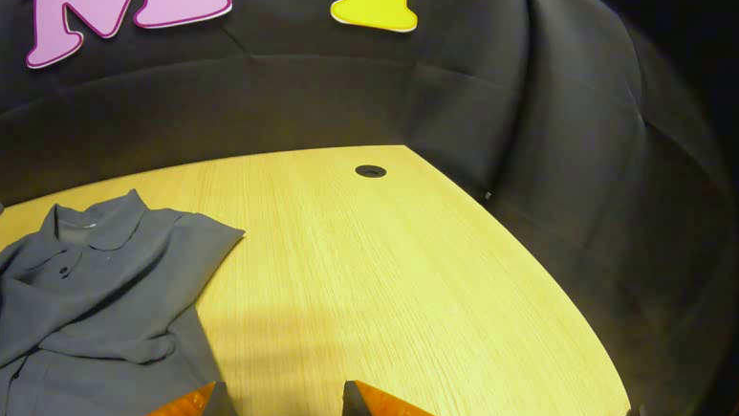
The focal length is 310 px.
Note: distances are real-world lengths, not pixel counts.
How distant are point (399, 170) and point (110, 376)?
0.56 metres

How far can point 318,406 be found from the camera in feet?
0.58

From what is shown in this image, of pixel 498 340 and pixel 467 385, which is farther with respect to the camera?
pixel 498 340

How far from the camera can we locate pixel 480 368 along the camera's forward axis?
0.739 ft

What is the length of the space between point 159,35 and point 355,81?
354 millimetres

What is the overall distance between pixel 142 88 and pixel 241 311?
454 mm

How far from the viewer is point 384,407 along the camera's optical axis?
103 millimetres

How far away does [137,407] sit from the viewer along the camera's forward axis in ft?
0.44

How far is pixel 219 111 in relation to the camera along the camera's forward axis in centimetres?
48.4

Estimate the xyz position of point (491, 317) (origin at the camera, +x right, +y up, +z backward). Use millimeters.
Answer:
(134, -117, -282)

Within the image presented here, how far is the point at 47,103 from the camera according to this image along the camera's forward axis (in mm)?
286

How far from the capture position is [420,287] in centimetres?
31.1

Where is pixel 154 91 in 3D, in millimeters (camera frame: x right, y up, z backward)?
(-337, 250, -397)

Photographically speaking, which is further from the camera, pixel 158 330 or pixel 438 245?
pixel 438 245

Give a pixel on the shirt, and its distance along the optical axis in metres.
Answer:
(93, 364), 0.149 metres

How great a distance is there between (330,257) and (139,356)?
23.0 cm

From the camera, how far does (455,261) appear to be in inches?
14.14

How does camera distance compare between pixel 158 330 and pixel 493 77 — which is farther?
pixel 493 77
